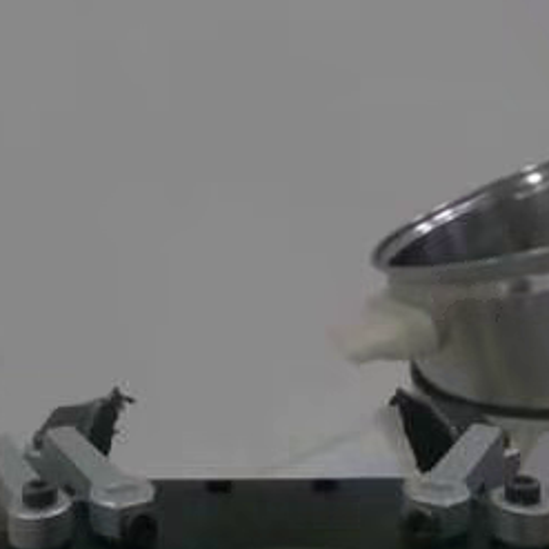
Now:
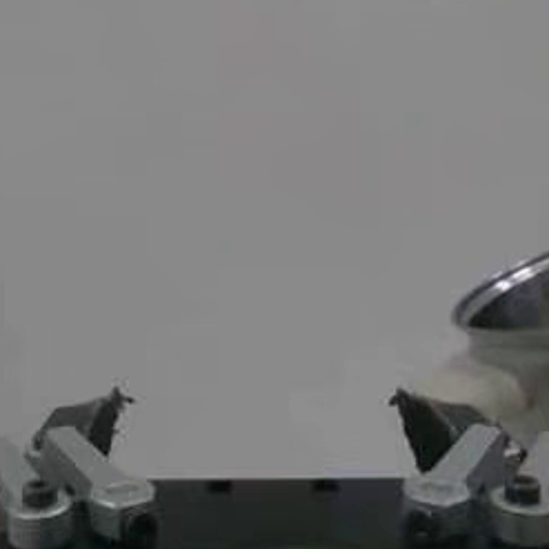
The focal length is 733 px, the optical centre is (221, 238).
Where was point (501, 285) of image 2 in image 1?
[422, 227]
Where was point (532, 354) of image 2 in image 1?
[446, 290]
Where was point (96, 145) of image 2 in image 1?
[18, 87]
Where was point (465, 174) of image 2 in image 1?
[394, 119]
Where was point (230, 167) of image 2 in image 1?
[157, 111]
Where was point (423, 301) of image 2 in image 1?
[352, 245]
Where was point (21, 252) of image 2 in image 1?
out of view
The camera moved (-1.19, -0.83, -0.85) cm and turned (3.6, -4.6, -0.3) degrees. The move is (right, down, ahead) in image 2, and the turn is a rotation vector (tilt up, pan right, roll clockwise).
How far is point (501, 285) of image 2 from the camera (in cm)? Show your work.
Same point in image 1: (422, 227)
Lens distortion: small
Corrected for the turn = (422, 227) rotated by (-3.6, 4.6, 0.3) degrees = (487, 275)
Parallax in x = 487 - 501 = -14 px
Pixels from centre = 487 - 221 = 266 px
Depth = (focal length × move right - pixels from centre × move ahead) / parallax = (733 × (-1.19) - 266 × (-0.85)) / (-14) = (-872.27 - (-226.1)) / (-14) = -646.17 / (-14) = 46.2 cm
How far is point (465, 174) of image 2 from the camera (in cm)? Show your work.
Same point in image 1: (394, 119)
Lens distortion: small
Corrected for the turn = (394, 119) rotated by (-3.6, 4.6, 0.3) degrees = (456, 165)
Parallax in x = 456 - 465 = -9 px, too small to triangulate
Estimated depth ≈ 72.3 cm
